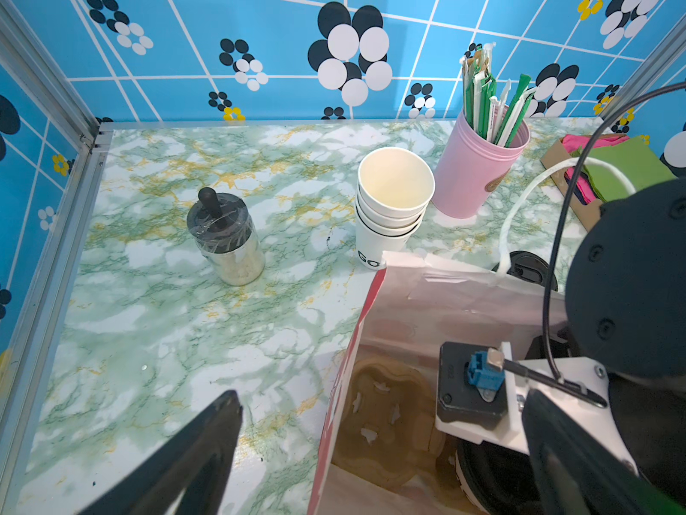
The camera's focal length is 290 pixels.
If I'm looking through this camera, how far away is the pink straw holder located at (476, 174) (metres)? 0.404m.
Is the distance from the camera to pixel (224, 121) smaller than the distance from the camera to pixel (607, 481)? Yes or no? No.
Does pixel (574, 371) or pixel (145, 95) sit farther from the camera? Pixel (145, 95).
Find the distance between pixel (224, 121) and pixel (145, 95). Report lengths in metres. 0.122m.
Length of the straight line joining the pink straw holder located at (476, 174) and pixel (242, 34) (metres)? 0.428m.
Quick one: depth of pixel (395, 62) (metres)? 0.530m.
